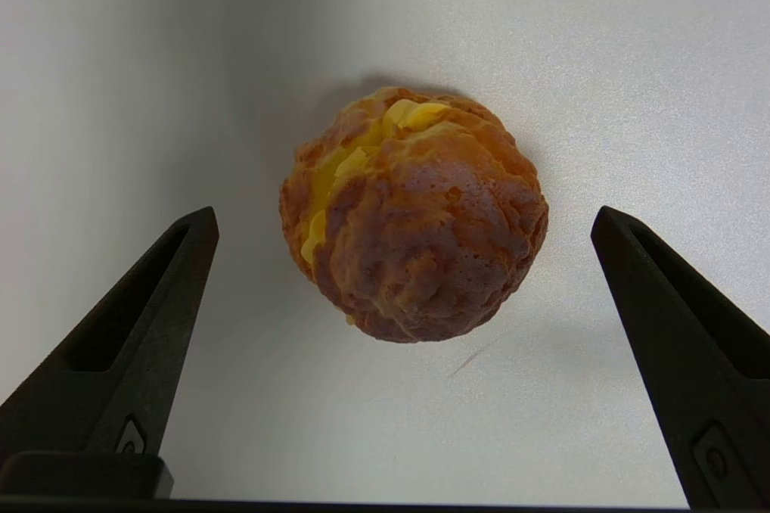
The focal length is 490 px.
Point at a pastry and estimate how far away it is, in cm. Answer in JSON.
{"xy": [417, 218], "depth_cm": 11.6}
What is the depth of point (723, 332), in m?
0.081
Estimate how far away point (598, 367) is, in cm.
18.1
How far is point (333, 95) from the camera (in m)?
0.171
